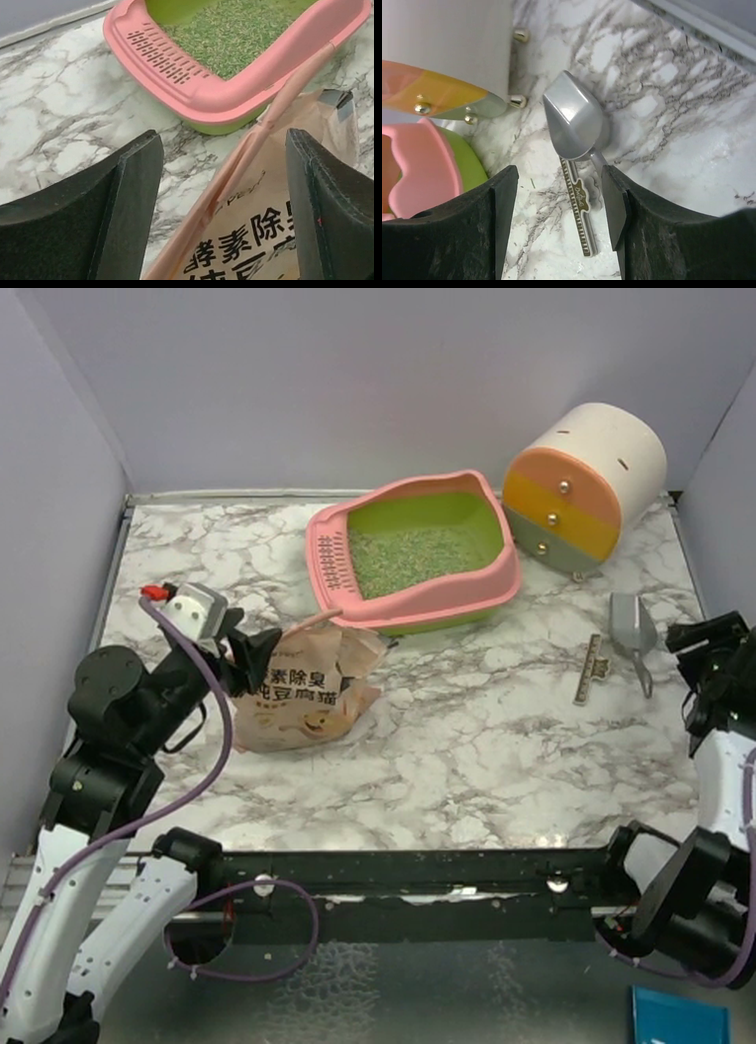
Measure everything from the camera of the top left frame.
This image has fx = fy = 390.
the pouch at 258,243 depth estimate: 10.3 in
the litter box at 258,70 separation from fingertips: 12.7 in
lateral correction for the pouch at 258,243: right by 0.7 in
